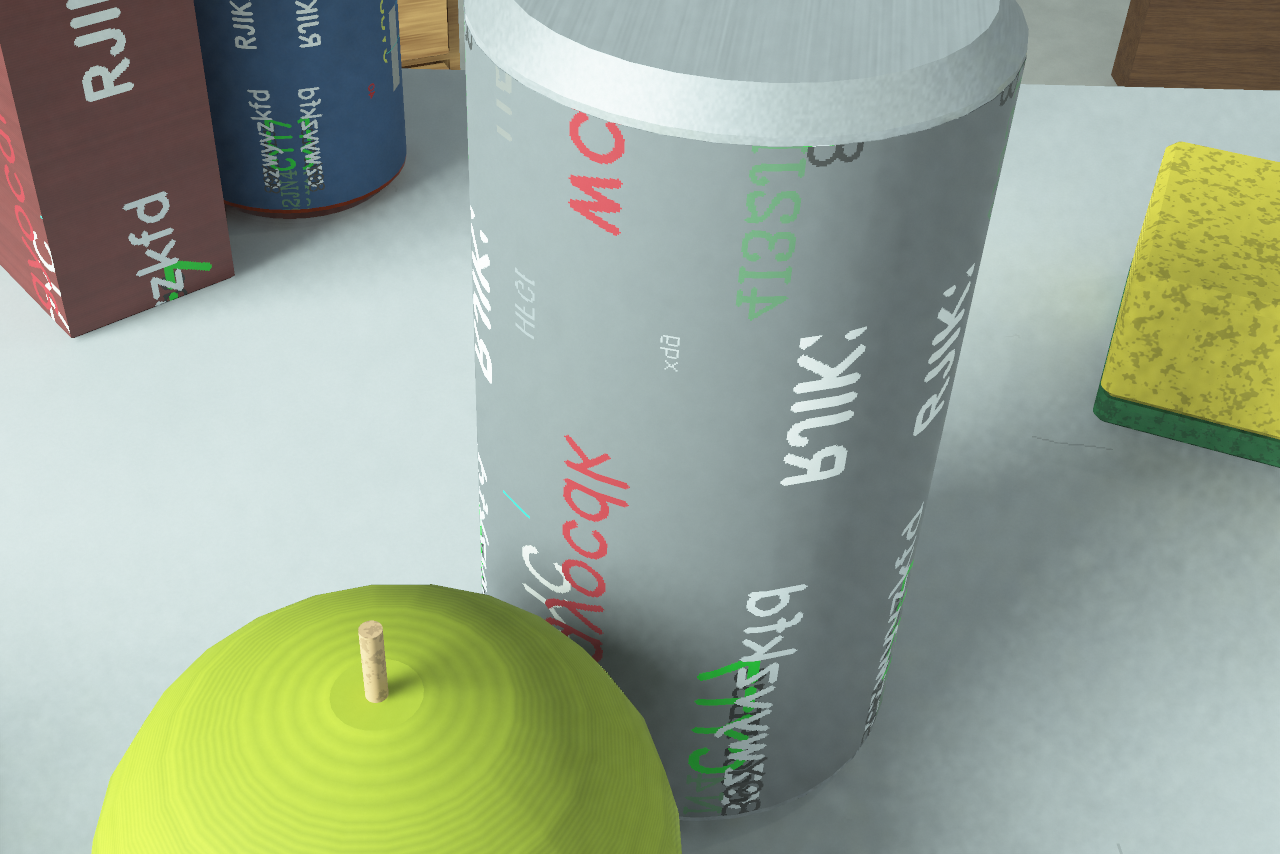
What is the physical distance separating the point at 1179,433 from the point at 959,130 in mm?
164

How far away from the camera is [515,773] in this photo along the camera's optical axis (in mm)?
159

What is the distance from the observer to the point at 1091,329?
0.335 metres

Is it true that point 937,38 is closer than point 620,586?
Yes

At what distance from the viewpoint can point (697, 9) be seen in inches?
6.51

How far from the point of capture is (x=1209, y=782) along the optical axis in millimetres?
239

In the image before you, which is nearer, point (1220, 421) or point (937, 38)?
point (937, 38)

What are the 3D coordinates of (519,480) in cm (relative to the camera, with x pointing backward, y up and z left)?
(-19.8, -0.7, 1.6)

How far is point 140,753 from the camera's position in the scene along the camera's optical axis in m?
0.168

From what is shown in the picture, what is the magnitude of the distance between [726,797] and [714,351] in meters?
0.082

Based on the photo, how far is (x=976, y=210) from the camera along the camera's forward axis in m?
0.174

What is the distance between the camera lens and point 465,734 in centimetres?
16.0

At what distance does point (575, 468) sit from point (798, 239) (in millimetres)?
45

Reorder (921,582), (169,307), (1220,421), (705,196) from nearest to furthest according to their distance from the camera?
(705,196)
(921,582)
(1220,421)
(169,307)

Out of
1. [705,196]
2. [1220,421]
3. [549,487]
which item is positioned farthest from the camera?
[1220,421]

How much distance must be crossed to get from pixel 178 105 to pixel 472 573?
11.6cm

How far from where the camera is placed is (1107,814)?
23.3 centimetres

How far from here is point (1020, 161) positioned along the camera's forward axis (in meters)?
0.392

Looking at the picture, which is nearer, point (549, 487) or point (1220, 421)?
point (549, 487)

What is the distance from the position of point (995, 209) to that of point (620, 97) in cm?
23.7

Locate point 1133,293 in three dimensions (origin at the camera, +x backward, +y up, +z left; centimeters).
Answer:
(-29.0, 2.6, -9.5)

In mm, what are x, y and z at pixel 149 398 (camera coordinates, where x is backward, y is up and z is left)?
(-301, 6, 98)

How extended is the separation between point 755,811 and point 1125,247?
197 mm
